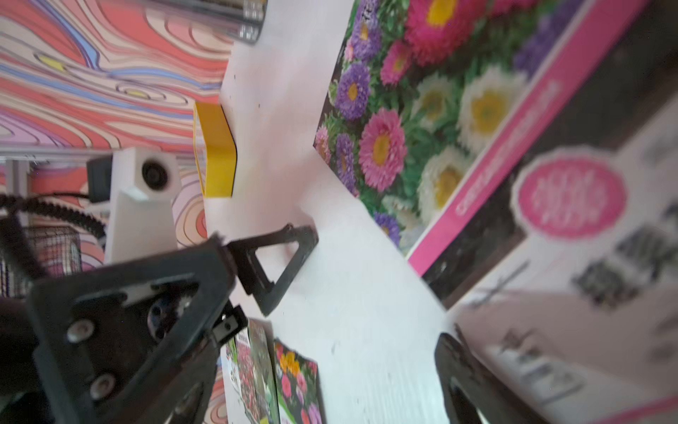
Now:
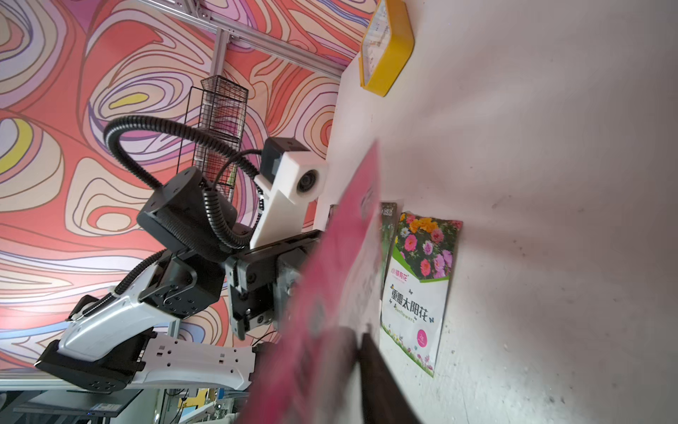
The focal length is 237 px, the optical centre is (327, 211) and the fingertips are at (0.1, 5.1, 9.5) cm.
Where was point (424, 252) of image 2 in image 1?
[299, 399]
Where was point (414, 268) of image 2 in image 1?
[297, 420]
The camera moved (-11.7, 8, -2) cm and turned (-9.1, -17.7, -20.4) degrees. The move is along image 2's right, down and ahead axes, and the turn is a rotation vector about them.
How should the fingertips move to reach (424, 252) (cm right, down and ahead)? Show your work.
Same point in image 1: (299, 399)
Lens distortion: small
Corrected for the turn = (299, 399) rotated by (9.1, 17.7, 20.4) degrees = (320, 335)
Disparity in x = 320 − 424 = -104 px
Pixels from centre = 320 − 327 = -7 px
Depth = (focal length × move right − pixels from centre × move ahead) / disparity = (237 × (-11.7) − (-7) × (-2)) / (-104) = (-2772.9 − 14) / (-104) = -2786.9 / (-104) = 26.8 cm
Right of the camera ≈ 10.9 cm
Down from the camera ≈ 4.2 cm
Offset = (right, down, depth) − fingertips = (10.9, 4.2, 26.8) − (0.1, 5.1, 9.5) = (10.8, -0.9, 17.3) cm
Between the fingers? no
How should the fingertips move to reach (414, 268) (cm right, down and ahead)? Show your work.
Same point in image 1: (297, 420)
Lens distortion: small
Corrected for the turn = (297, 420) rotated by (9.1, 17.7, 20.4) degrees = (313, 349)
Disparity in x = 313 − 414 = -101 px
Pixels from centre = 313 − 327 = -14 px
Depth = (focal length × move right − pixels from centre × move ahead) / disparity = (237 × (-11.7) − (-14) × (-2)) / (-101) = (-2772.9 − 28) / (-101) = -2800.9 / (-101) = 27.7 cm
Right of the camera ≈ 10.2 cm
Down from the camera ≈ 6.2 cm
Offset = (right, down, depth) − fingertips = (10.2, 6.2, 27.7) − (0.1, 5.1, 9.5) = (10.1, 1.1, 18.2) cm
Between the fingers? no
